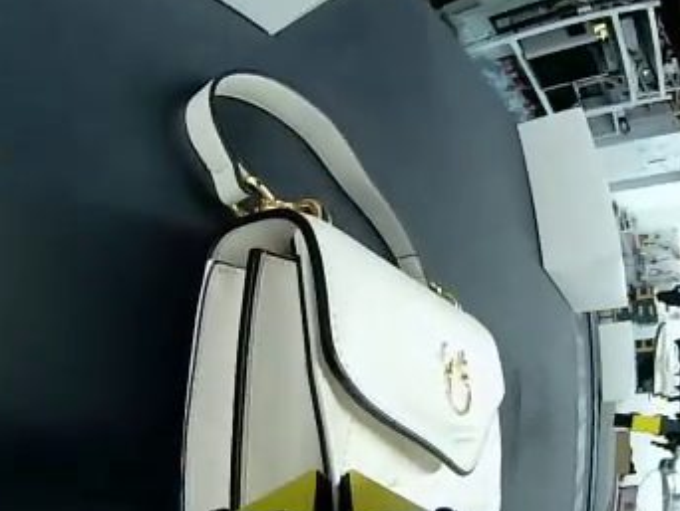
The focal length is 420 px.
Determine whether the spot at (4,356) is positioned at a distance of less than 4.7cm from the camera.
No
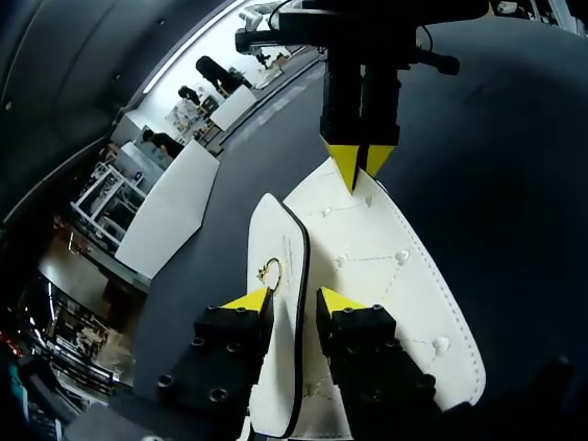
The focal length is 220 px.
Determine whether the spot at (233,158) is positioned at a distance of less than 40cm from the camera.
No
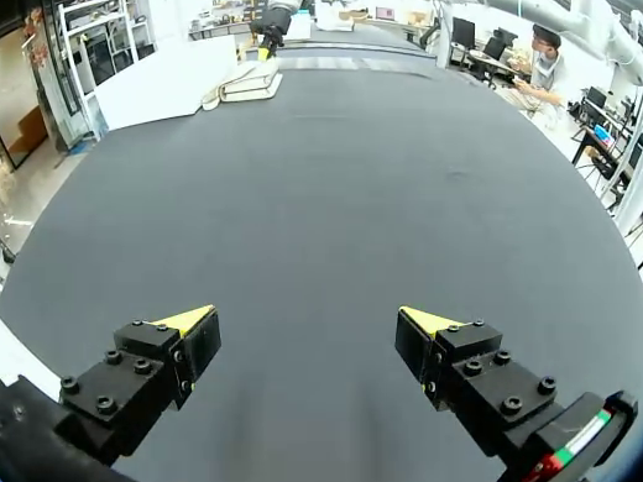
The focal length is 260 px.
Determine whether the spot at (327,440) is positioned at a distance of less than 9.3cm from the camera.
No
